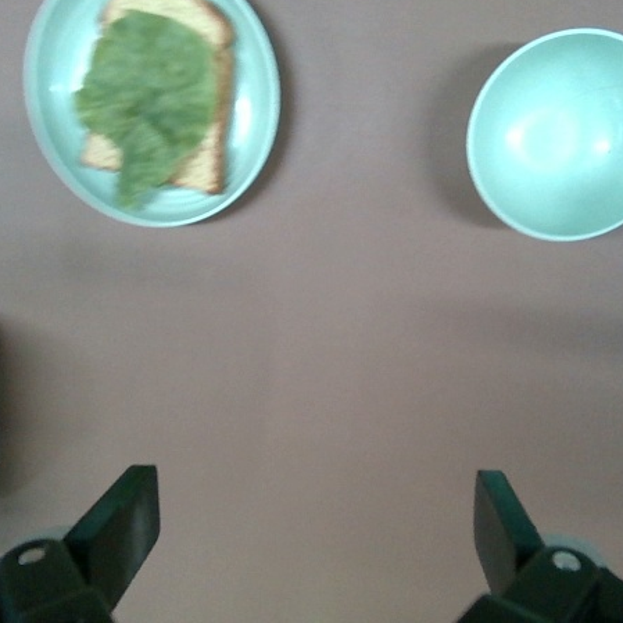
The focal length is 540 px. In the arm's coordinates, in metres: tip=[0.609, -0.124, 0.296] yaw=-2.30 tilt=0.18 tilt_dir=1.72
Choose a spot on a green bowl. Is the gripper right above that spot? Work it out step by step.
Green bowl: at (573, 131)
Going straight down, the gripper lands at: (379, 290)
Offset right in the picture: about 0.146 m
Offset up in the picture: about 0.124 m
Picture right, in the arm's axes = (cos(yaw), sin(yaw)) = (cos(-2.30), sin(-2.30)) = (-0.666, -0.746)
Picture up, in the arm's axes = (-sin(yaw), cos(yaw)) = (0.746, -0.666)
Move = offset right * picture right + offset up * picture up = 0.146 * (-0.666, -0.746) + 0.124 * (0.746, -0.666) = (-0.005, -0.192) m
New position = tip + move = (0.609, -0.124) + (-0.005, -0.192) = (0.604, -0.316) m
Distance to move = sqrt((-0.005)^2 + (-0.192)^2) = 0.192 m
Lined up (within 0.02 m)? 0.192 >= 0.02, so no
